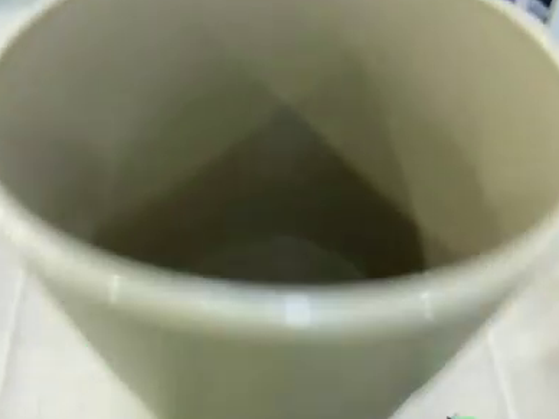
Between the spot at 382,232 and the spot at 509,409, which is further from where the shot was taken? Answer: the spot at 509,409
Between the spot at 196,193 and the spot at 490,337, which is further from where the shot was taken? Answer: the spot at 490,337
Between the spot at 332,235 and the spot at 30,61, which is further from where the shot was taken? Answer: the spot at 332,235
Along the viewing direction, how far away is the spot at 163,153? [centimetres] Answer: ~11.4cm
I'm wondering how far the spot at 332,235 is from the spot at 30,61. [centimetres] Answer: ~8.2cm
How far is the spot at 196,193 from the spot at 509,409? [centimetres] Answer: ~15.5cm
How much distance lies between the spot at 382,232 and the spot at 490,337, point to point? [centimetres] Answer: ~11.7cm
